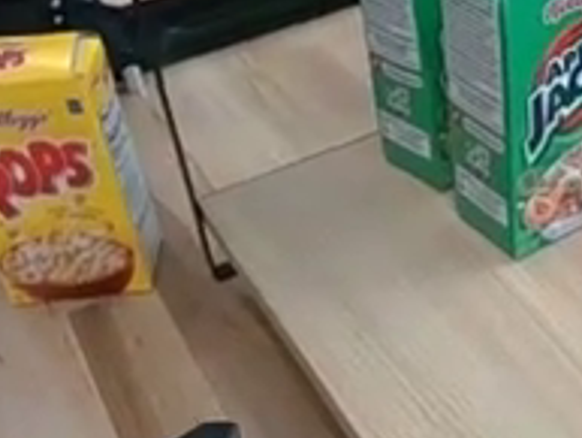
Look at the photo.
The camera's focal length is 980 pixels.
what is distance of the surface at (248, 80) to the camera
Report lengths in cm. Just the number.
67.3
what is distance of the surface at (562, 303) to the camera
Report lengths in cm. Just the number.
38.3
what is distance of the surface at (134, 225) to the camera
Report lengths in cm. Just the number.
48.8
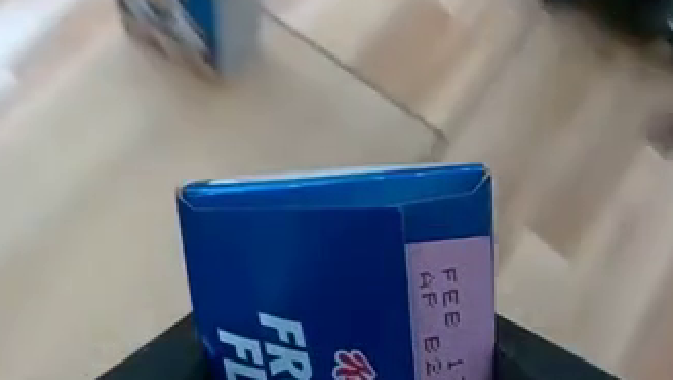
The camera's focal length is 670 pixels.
what is distance of the surface at (236, 48) to the camera
Report lengths in cm. Just the number.
39.6
what is distance of the surface at (606, 202) to the camera
Report lengths in cm. Just the number.
46.3
what is distance of the surface at (97, 319) to the camera
Report lengths in cm. Just the number.
33.6
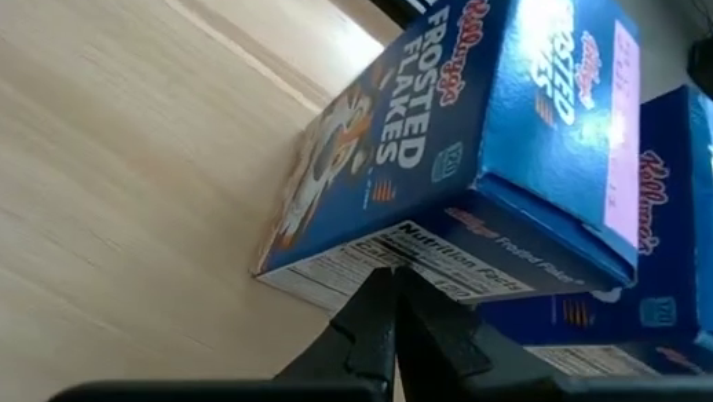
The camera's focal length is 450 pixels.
what is distance of the surface at (693, 41) to the camera
Report lengths in cm. Just the number.
263.5
what is distance of the surface at (318, 298) to the camera
Report lengths in cm. Just the number.
16.5
what is distance of the surface at (292, 262) to the camera
Report lengths in cm. Just the number.
13.5
